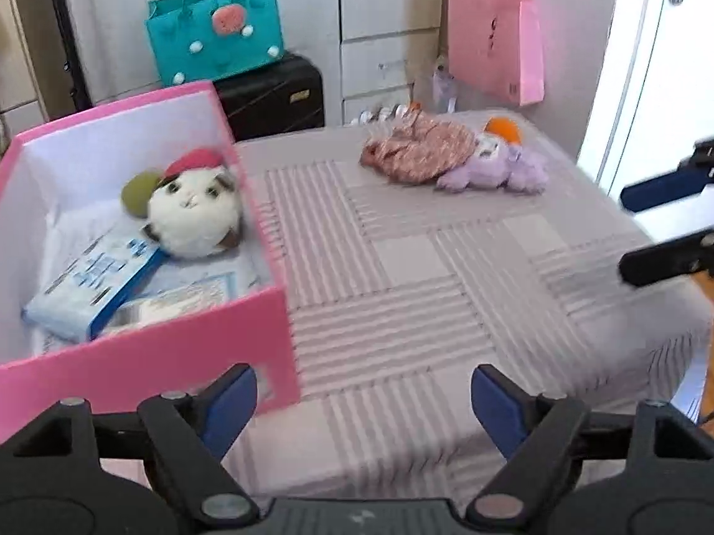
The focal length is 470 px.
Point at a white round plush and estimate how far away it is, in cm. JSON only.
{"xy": [195, 210], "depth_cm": 32.2}
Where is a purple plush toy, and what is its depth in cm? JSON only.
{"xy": [497, 162], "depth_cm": 43.6}
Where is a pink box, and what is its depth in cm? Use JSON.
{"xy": [75, 162], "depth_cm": 38.2}
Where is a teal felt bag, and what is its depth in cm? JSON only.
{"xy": [216, 27], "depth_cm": 85.8}
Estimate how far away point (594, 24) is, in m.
0.78
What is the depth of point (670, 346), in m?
0.31
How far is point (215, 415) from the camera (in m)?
0.11
